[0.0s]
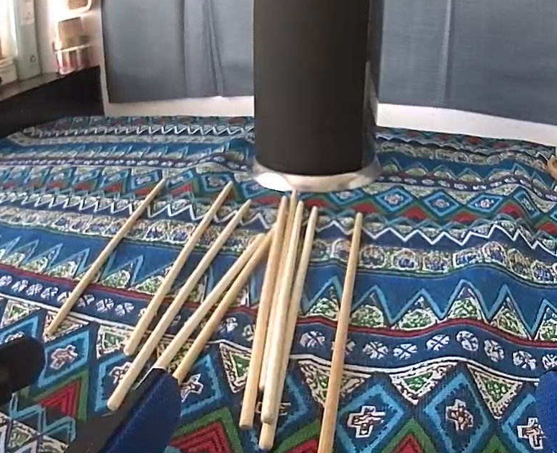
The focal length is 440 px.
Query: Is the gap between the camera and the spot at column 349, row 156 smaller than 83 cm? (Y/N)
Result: Y
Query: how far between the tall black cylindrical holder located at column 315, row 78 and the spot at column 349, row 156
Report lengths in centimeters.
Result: 7.0
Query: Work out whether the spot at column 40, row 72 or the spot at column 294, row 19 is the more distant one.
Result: spot at column 40, row 72
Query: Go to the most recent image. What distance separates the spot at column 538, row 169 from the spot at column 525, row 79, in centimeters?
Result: 20.8
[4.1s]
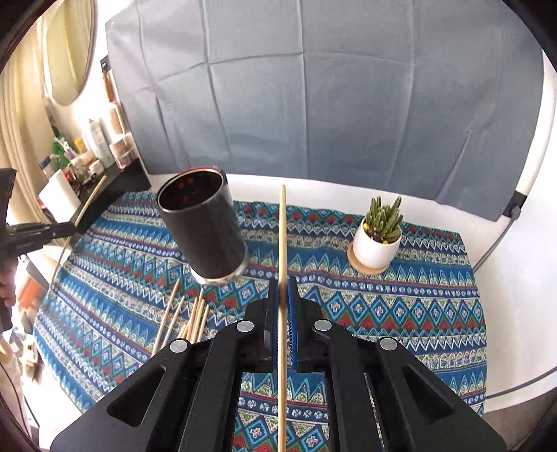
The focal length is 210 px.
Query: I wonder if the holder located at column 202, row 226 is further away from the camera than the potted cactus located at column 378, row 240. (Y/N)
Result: N
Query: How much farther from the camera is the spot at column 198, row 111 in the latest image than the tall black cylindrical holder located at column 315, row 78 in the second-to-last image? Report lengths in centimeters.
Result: 13.1
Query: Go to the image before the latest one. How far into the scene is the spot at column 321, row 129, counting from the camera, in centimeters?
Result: 33.8
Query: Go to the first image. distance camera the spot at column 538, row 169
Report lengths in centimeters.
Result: 39.4
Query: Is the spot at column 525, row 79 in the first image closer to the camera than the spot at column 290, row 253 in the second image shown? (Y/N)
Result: N
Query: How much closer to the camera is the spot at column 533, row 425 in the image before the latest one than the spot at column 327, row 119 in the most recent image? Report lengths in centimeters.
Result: 24.8
